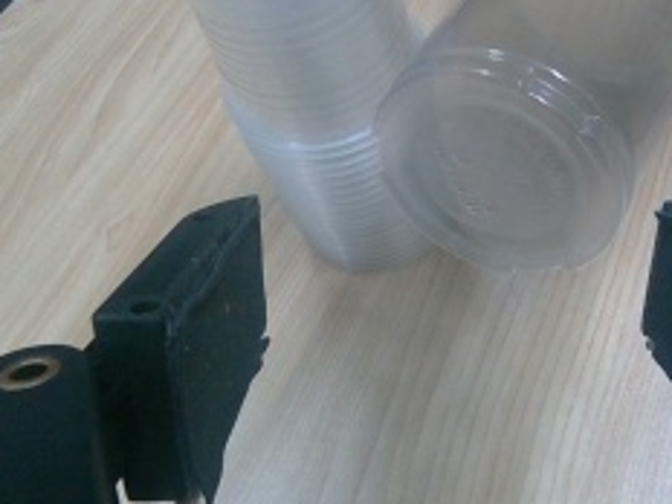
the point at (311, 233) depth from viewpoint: 25.9 cm
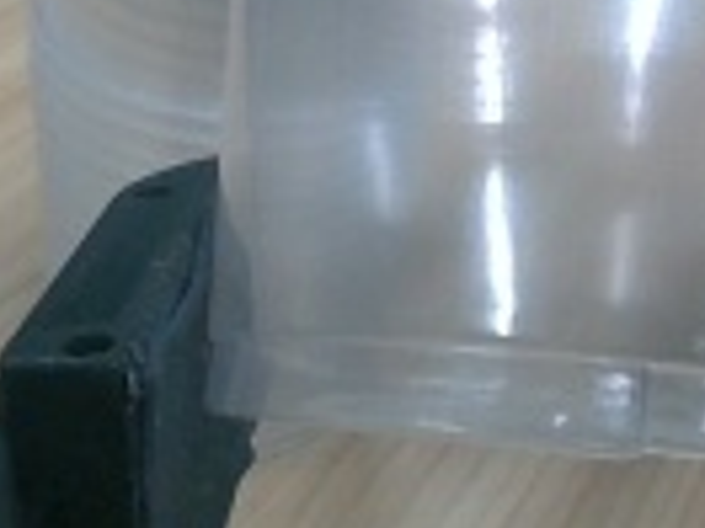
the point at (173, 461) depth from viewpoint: 8.1 cm
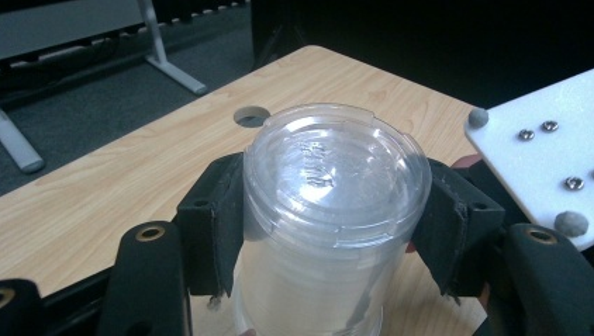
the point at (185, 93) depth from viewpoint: 150.0 cm
